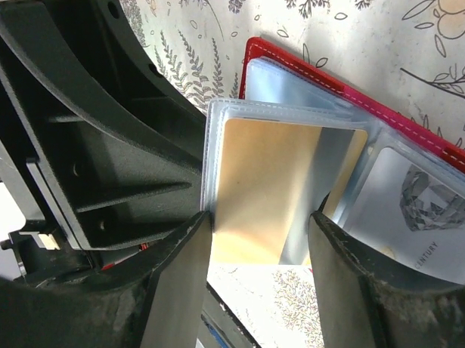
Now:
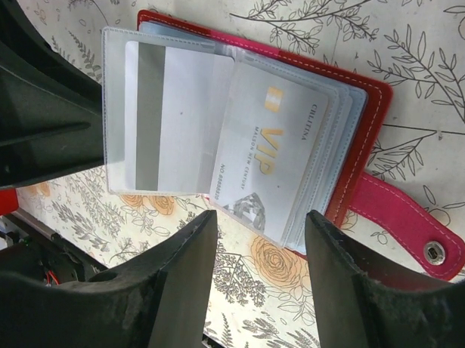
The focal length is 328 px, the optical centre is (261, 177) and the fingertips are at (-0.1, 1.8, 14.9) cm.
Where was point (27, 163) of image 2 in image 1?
[123, 218]
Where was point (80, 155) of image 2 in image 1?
[178, 214]
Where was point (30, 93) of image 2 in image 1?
[129, 149]
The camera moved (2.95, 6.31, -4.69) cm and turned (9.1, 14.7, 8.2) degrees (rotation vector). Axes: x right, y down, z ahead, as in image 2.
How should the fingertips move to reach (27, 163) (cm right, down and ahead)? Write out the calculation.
In image 1: (123, 218)
Lens distortion: small
With the camera's turn undone = (123, 218) rotated by (-9.1, -14.7, -8.2) degrees = (14, 315)
Disparity in y = 315 - 163 = 152 px
Pixels from centre = 315 - 177 = 138 px
Depth = (focal length * move down - pixels from centre * move ahead) / disparity = (328 * 6.31 - 138 * (-4.69)) / 152 = (2069.68 - (-647.22)) / 152 = 2716.9 / 152 = 17.9 cm
Right of the camera = (x - centre x) * depth / focal length = (27 - 261) * 17.9 / 328 = -12.8 cm
Down from the camera = (y - centre y) * depth / focal length = (163 - 177) * 17.9 / 328 = -0.8 cm
Offset = (right, down, depth) - fingertips = (-12.8, -0.8, 17.9) - (-0.1, 1.8, 14.9) = (-12.7, -2.6, 3.0) cm
Would the fingertips close on that exact spot? no
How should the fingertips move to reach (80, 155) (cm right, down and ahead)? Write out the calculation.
In image 1: (178, 214)
Lens distortion: small
With the camera's turn undone = (178, 214) rotated by (-9.1, -14.7, -8.2) degrees = (86, 295)
Disparity in y = 295 - 155 = 140 px
Pixels from centre = 295 - 177 = 118 px
Depth = (focal length * move down - pixels from centre * move ahead) / disparity = (328 * 6.31 - 118 * (-4.69)) / 140 = (2069.68 - (-553.42)) / 140 = 2623.1 / 140 = 18.7 cm
Right of the camera = (x - centre x) * depth / focal length = (80 - 261) * 18.7 / 328 = -10.3 cm
Down from the camera = (y - centre y) * depth / focal length = (155 - 177) * 18.7 / 328 = -1.3 cm
Offset = (right, down, depth) - fingertips = (-10.3, -1.3, 18.7) - (-0.1, 1.8, 14.9) = (-10.2, -3.1, 3.8) cm
Would the fingertips close on that exact spot? no
